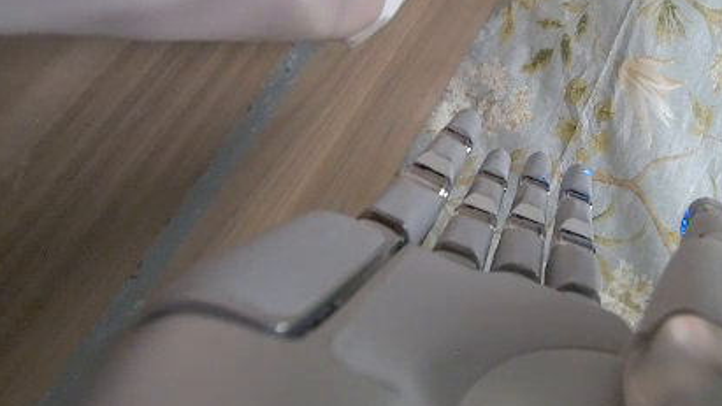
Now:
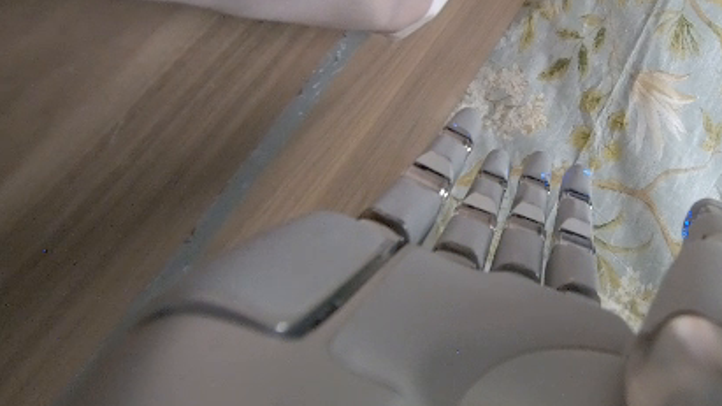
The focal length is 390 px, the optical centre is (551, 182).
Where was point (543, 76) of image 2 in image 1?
[526, 68]
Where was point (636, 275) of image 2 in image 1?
[630, 266]
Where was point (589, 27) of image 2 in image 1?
[571, 14]
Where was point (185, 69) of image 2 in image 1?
[98, 99]
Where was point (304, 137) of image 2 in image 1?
[261, 155]
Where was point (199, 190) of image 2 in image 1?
[140, 223]
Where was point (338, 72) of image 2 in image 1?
[292, 84]
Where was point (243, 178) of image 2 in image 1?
[193, 205]
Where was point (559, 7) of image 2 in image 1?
out of view
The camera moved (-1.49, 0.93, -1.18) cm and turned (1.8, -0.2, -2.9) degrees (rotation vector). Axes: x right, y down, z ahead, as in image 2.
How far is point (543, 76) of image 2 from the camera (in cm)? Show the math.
Same point in image 1: (526, 68)
Lens distortion: small, but non-square pixels can throw off triangulation
Depth by eye ≈ 52.9 cm
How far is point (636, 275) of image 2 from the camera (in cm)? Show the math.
Same point in image 1: (630, 266)
Lens distortion: small, but non-square pixels can throw off triangulation
Depth by eye ≈ 51.1 cm
